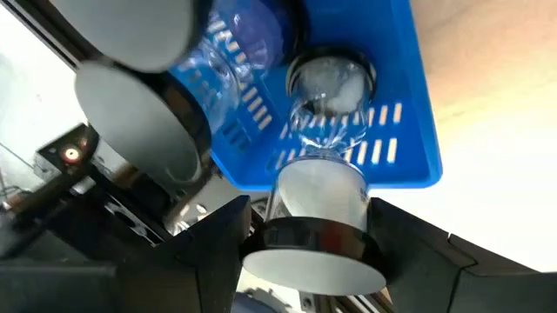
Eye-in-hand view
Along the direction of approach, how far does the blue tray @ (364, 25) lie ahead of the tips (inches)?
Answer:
2.0 in
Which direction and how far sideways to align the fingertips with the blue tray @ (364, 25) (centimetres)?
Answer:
2.9 cm to the right
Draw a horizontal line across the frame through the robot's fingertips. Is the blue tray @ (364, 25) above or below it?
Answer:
above
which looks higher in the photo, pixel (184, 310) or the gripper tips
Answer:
the gripper tips
